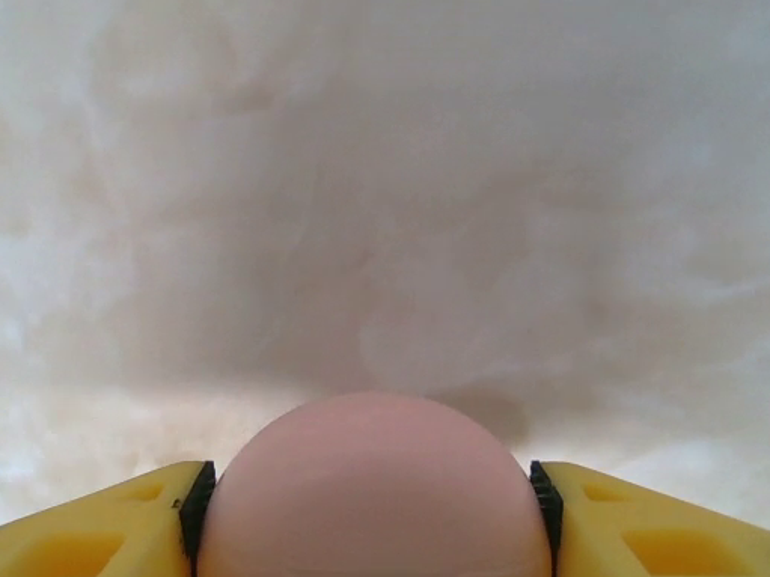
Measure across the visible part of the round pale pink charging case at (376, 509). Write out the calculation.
Real size ~ 4.3 cm
Edge pixels: (208, 509), (538, 509)
Size in the image = 538 - 208 = 330 px
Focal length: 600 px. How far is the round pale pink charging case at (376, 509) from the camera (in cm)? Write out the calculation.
Depth = focal length * real size / size in the image = 600 * 4.3 / 330 = 7.8 cm
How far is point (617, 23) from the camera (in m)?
0.100
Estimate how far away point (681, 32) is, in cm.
9.9
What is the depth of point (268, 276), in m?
0.114
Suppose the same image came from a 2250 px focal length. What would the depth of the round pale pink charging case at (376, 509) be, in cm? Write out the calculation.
Depth = focal length * real size / size in the image = 2250 * 4.3 / 330 = 29.3 cm
